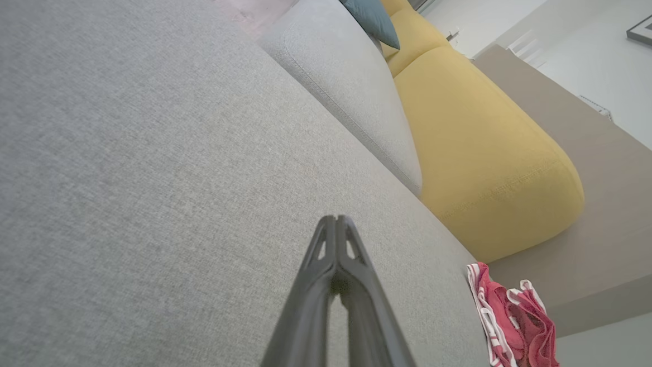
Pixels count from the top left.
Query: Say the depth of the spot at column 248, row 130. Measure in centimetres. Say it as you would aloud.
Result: twenty-five centimetres
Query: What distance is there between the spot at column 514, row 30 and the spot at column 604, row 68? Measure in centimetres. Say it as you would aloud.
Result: fifty-four centimetres
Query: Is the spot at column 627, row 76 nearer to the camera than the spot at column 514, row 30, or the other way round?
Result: the spot at column 627, row 76
